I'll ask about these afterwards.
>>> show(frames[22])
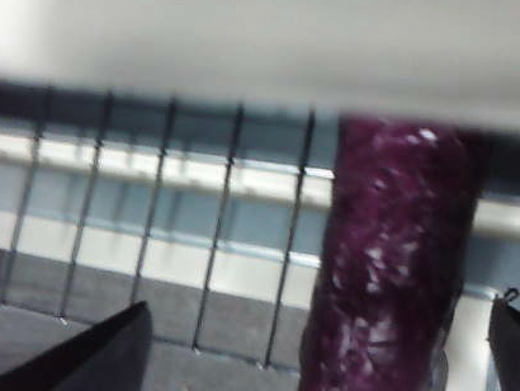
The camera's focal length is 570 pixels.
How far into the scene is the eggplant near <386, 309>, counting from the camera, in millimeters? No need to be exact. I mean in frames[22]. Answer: 123mm.
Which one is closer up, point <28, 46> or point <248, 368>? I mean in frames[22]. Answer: Point <28, 46>.
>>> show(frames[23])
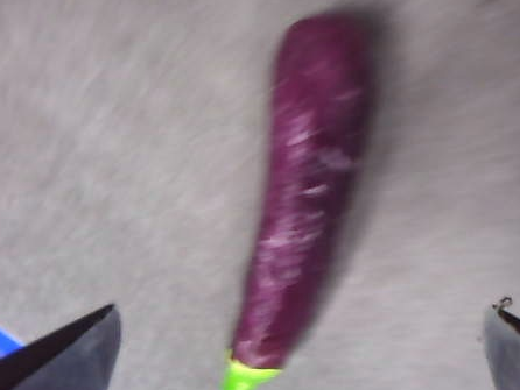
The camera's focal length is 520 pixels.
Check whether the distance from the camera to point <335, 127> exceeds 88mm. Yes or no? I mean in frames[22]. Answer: Yes.
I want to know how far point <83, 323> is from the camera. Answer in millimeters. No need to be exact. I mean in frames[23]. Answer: 118mm.
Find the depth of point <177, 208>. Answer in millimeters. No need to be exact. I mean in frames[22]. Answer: 258mm.
